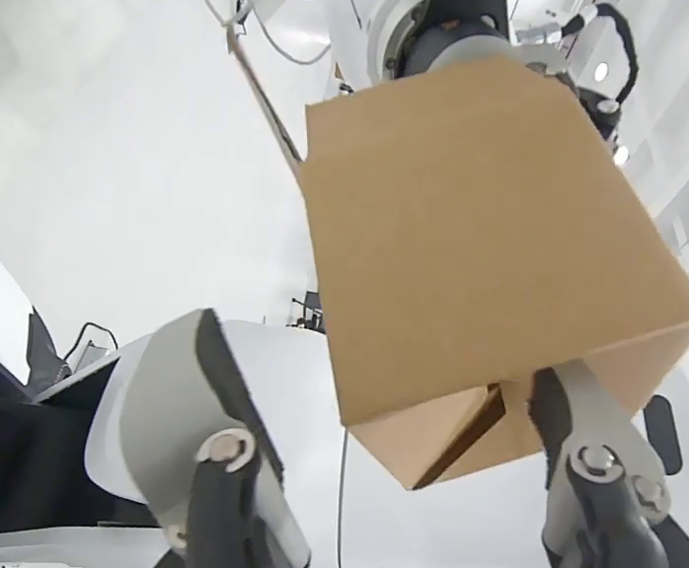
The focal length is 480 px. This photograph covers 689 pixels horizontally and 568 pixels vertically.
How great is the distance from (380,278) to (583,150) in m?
0.07

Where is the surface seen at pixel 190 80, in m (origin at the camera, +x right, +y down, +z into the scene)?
(-0.696, -0.929, 2.447)

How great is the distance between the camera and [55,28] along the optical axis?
29.8cm

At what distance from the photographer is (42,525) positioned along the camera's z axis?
2.004 ft

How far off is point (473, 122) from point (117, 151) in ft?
6.43

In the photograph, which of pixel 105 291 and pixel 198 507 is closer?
pixel 198 507

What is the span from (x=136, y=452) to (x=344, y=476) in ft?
1.00

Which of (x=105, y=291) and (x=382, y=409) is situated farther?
(x=105, y=291)

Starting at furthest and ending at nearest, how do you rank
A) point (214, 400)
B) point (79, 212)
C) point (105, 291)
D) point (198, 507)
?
1. point (105, 291)
2. point (79, 212)
3. point (214, 400)
4. point (198, 507)

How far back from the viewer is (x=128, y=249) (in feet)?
6.72

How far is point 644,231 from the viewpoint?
10.5cm

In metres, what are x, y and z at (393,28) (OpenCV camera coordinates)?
(0.025, -0.126, 0.248)

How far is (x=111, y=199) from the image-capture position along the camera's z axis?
6.149 feet

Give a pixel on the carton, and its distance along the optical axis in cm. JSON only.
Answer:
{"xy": [475, 239], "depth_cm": 11.6}

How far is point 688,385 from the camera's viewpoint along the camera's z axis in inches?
13.65

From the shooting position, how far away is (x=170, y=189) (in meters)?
2.37

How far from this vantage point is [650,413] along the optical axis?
349 millimetres

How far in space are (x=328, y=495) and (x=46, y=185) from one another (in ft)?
4.70
